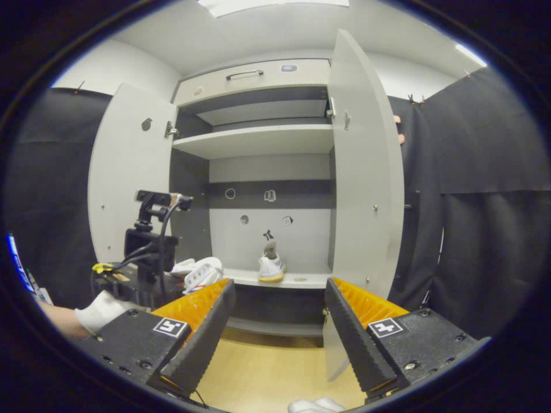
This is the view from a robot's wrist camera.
| distance from camera to point <418, 171> | 83.1 centimetres |
| depth reading for point <356, 244> | 25.7 centimetres |
| larger camera distance point <260, 263> or point <316, 217> | point <316, 217> |
| point <203, 249> depth from viewpoint | 69.2 centimetres |
| lens-to-point <268, 147> distance | 59.7 centimetres |
